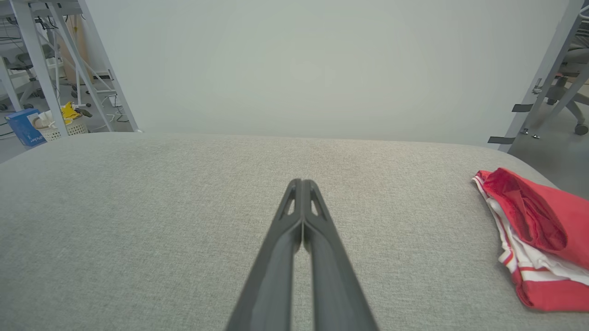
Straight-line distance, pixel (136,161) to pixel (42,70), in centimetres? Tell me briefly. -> roughly 109 cm
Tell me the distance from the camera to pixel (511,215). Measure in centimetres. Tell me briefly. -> Close to 24 cm.
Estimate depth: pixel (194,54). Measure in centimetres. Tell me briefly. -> Around 63 cm.
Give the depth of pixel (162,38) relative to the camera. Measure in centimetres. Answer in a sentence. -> I'd estimate 63 cm.
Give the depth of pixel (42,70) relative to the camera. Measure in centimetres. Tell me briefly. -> About 94 cm from the camera.
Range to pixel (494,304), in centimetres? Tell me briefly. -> 19 cm or so.
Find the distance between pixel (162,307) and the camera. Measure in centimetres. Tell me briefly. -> Approximately 20 cm.
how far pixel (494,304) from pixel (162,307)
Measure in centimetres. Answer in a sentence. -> I'd say 30 cm.
